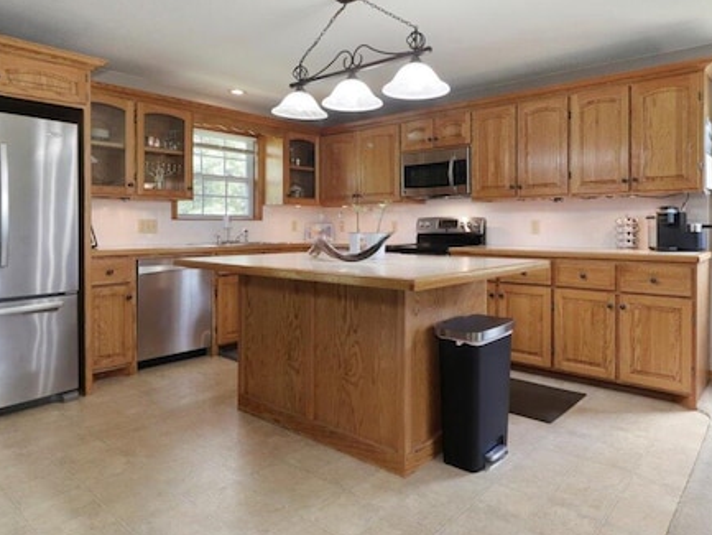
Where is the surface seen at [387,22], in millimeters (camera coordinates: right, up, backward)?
(208, 1571, -3067)

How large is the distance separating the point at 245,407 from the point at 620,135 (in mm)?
3133

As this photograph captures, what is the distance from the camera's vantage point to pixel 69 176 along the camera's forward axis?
11.0 feet

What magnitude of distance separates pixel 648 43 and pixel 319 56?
243cm

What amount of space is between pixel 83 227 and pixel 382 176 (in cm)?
267

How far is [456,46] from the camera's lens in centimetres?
347

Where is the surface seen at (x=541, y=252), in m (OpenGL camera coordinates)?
(1.38, 0.11, -3.51)

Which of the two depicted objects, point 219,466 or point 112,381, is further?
point 112,381

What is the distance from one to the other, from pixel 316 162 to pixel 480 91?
2.03m

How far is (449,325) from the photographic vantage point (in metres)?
2.31

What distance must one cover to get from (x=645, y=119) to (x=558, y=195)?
32.0 inches

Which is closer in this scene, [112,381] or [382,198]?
[112,381]

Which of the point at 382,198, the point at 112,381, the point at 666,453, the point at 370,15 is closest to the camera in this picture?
the point at 666,453

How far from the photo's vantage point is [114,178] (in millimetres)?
4263

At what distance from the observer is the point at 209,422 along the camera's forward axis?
3.01 meters

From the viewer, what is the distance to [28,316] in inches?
129

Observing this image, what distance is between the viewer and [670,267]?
294 cm

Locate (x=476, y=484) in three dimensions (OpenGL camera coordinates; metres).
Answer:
(0.54, -0.95, -2.18)

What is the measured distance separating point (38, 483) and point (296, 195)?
364 cm

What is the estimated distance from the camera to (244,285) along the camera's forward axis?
10.2ft

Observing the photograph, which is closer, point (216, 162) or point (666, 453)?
point (666, 453)

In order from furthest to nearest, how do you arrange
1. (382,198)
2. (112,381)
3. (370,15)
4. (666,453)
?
1. (382,198)
2. (112,381)
3. (370,15)
4. (666,453)

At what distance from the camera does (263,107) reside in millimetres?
5497
